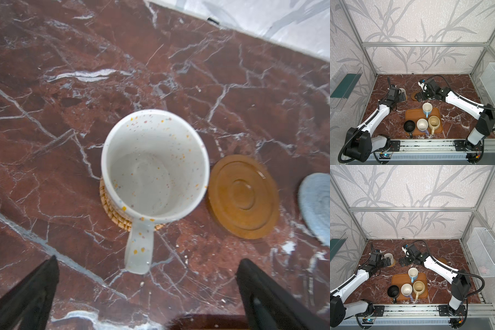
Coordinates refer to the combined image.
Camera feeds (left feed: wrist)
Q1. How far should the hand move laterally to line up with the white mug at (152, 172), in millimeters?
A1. 10mm right

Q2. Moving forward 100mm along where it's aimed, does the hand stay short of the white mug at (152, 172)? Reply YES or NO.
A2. YES

